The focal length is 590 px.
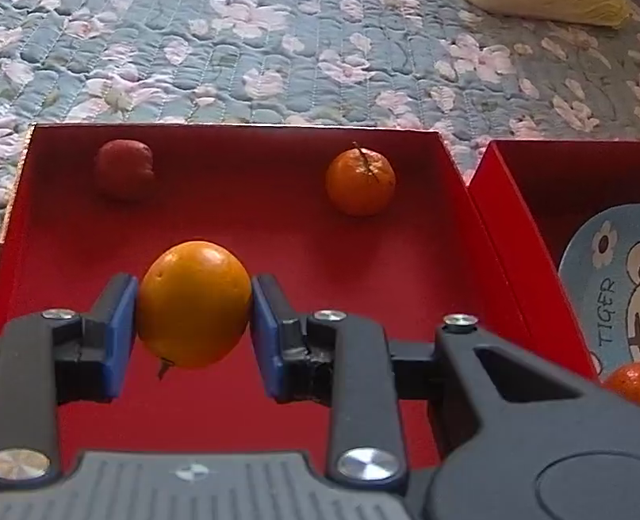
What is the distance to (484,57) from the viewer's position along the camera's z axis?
48.6 cm

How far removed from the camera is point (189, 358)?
142 mm

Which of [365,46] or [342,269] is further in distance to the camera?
[365,46]

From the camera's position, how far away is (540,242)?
0.27 m

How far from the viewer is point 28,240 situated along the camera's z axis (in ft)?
0.92

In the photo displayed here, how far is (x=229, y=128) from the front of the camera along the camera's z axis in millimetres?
323

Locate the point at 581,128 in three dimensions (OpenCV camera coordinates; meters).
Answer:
(0.220, -0.097, 0.449)

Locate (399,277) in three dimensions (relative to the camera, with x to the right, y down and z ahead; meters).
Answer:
(0.043, 0.010, 0.320)

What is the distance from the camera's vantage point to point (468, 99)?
0.44 metres

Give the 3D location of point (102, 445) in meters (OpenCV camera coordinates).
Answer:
(-0.086, 0.081, 0.230)

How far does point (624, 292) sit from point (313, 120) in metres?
0.24

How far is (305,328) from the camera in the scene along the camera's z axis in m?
0.12

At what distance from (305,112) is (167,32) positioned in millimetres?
133

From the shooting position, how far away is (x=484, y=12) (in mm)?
549

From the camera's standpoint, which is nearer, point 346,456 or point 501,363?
point 346,456

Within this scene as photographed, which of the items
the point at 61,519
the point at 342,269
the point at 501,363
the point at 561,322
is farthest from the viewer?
the point at 342,269

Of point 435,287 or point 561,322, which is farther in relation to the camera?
point 435,287

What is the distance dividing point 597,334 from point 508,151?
0.12 meters

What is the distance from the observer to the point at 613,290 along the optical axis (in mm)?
336

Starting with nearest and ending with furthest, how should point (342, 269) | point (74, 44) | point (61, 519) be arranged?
point (61, 519) < point (342, 269) < point (74, 44)

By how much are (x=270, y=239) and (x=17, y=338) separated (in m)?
0.23

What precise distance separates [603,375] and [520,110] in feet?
0.76
